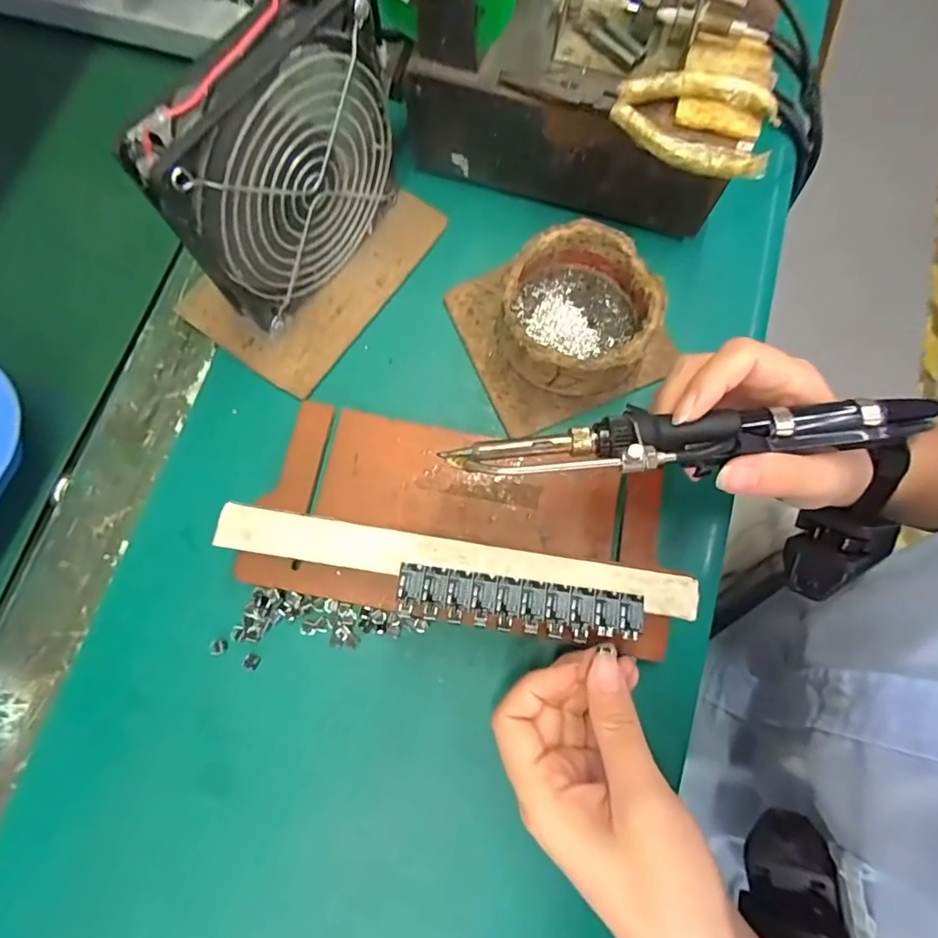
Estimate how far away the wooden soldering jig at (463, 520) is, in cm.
26.6
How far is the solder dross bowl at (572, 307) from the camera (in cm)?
29.0
